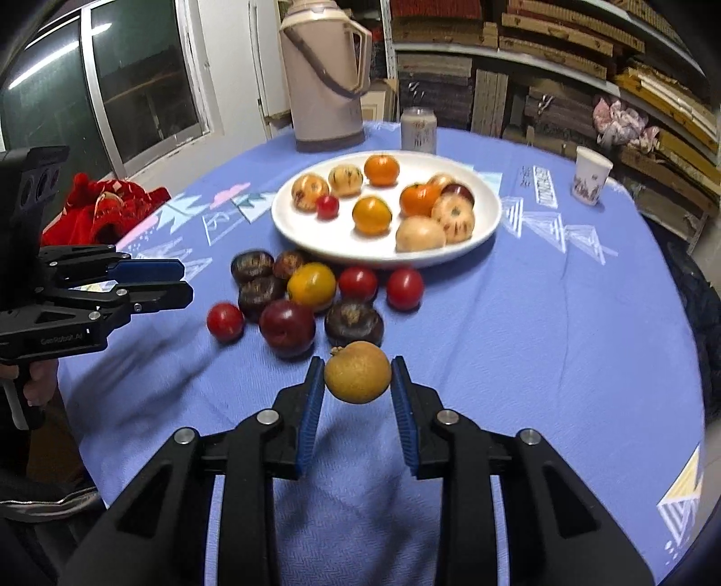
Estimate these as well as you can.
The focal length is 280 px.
Along the camera's viewing axis, the beige thermos jug is 39.7 centimetres out.
Looking through the camera, the drink can near (419, 125) is about 39.7 centimetres away.
The red tomato near (404, 294) is roughly 2.9 centimetres across.
